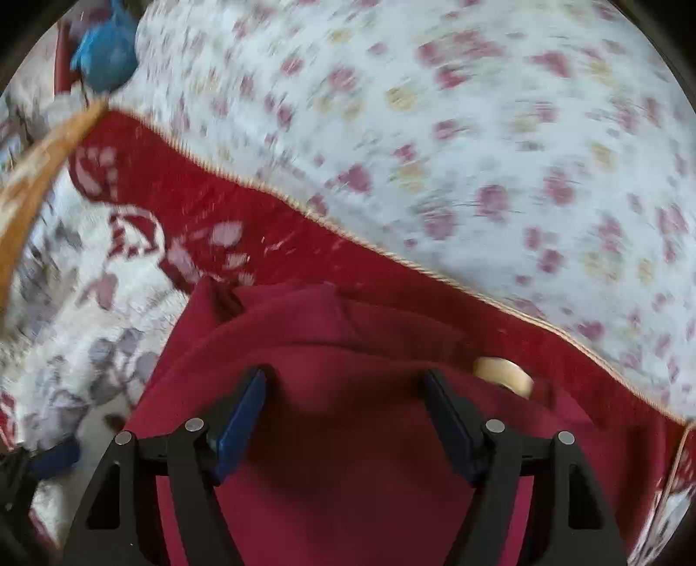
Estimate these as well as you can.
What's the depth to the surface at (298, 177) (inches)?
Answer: About 9 in.
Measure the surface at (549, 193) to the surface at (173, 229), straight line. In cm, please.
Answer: About 34 cm, straight-line.
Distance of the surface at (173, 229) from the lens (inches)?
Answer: 9 in or so.
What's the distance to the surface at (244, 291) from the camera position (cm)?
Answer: It's 16 cm away.
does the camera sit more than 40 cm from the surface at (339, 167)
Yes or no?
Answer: no
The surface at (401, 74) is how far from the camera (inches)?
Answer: Estimated at 6 in.
